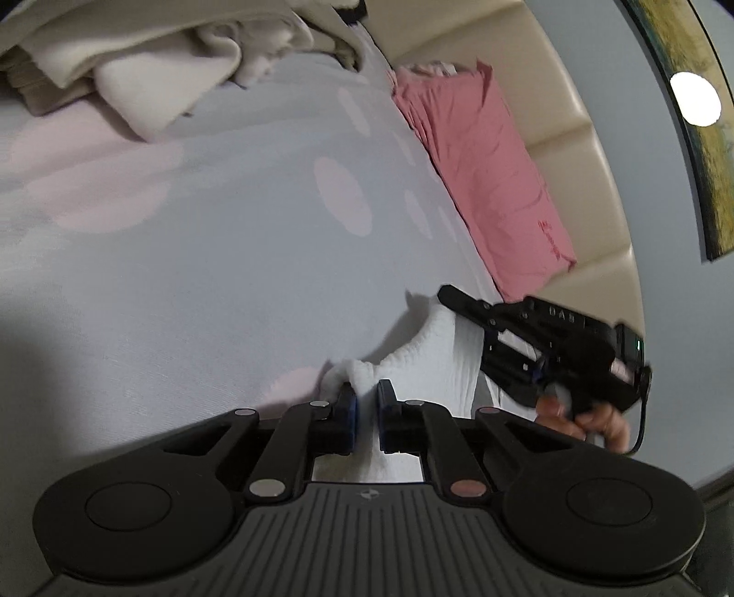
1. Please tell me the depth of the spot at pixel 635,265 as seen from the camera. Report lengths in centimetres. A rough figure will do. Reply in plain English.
The spot at pixel 635,265 lies at roughly 107 centimetres from the camera.
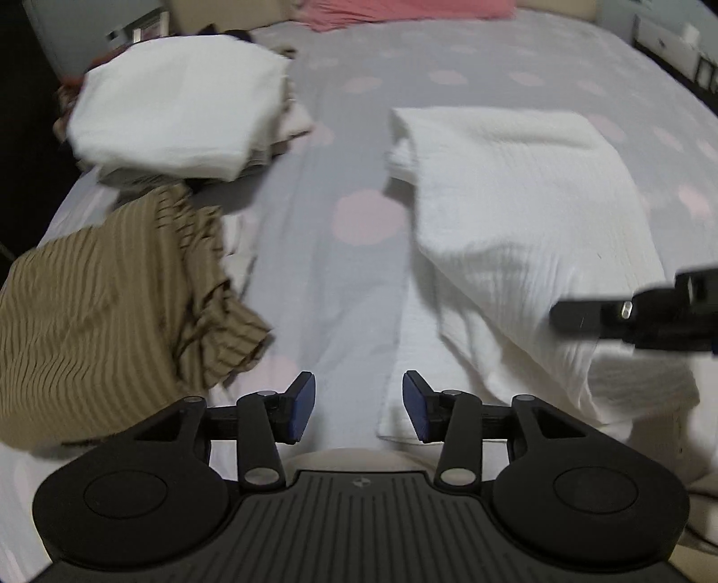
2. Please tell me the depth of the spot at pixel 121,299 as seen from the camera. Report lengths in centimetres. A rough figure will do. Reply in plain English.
The spot at pixel 121,299 lies at roughly 22 centimetres from the camera.
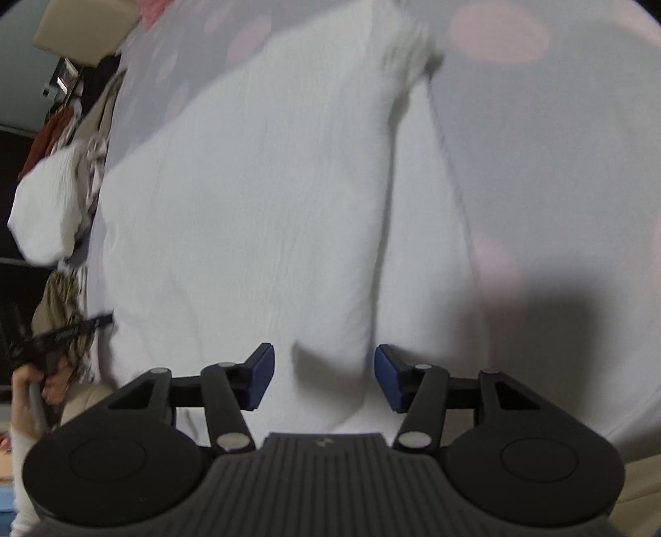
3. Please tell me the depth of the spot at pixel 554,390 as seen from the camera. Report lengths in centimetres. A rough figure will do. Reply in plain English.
The spot at pixel 554,390 lies at roughly 11 centimetres from the camera.
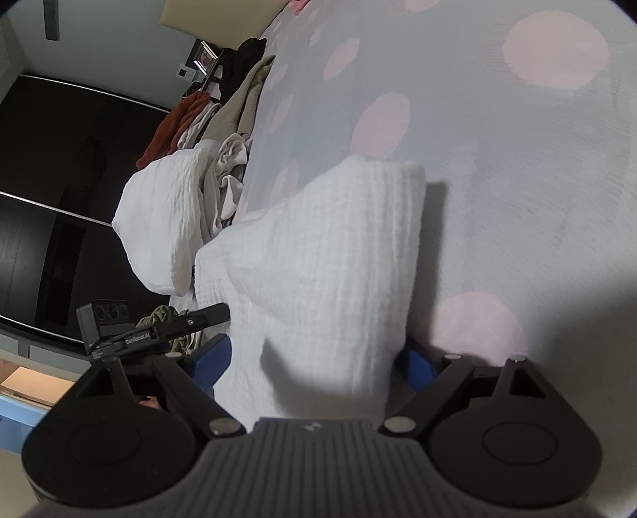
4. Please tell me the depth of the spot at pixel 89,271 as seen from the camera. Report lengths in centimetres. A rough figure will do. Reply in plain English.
The spot at pixel 89,271 lies at roughly 143 centimetres from the camera.
